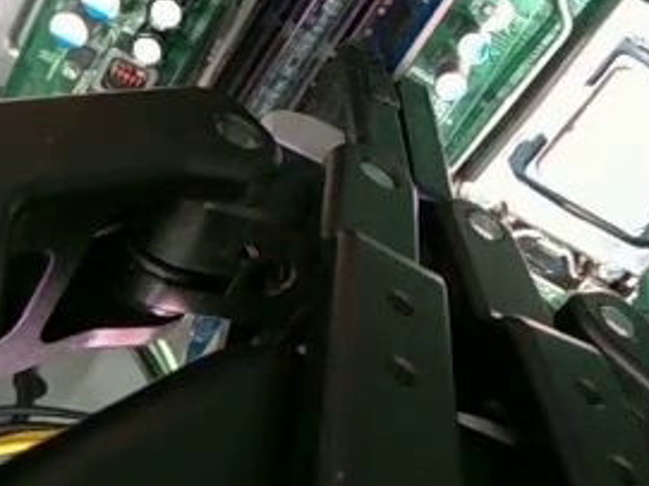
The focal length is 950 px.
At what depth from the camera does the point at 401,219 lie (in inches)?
4.61

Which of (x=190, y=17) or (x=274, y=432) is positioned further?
(x=190, y=17)

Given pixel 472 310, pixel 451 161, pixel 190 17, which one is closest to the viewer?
pixel 472 310

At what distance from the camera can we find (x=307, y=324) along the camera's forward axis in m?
0.10

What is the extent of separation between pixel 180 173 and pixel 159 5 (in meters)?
0.08

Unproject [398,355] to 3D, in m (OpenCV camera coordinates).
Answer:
(0.007, 0.010, 0.089)

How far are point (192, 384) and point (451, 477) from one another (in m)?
0.02

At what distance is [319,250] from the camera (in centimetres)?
10.4

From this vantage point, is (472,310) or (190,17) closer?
(472,310)

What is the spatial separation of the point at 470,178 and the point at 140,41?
7.5cm

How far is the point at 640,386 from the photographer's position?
0.12 m

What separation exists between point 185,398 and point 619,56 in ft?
0.44

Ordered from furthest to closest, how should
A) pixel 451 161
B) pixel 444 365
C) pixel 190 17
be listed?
1. pixel 451 161
2. pixel 190 17
3. pixel 444 365

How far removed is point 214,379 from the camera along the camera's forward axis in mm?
86

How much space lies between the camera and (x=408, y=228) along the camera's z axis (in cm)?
11.6

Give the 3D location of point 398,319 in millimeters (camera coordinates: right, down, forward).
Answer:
(7, 7, 94)

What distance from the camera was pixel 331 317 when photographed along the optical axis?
0.295 feet

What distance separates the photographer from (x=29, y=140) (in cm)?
9.7

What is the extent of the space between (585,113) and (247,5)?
7.1 centimetres

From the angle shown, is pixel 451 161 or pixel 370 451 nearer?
pixel 370 451

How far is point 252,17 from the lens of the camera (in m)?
0.18

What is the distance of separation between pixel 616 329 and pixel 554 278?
9.2cm

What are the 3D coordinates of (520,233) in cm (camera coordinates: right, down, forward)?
(4.3, -0.2, 21.1)
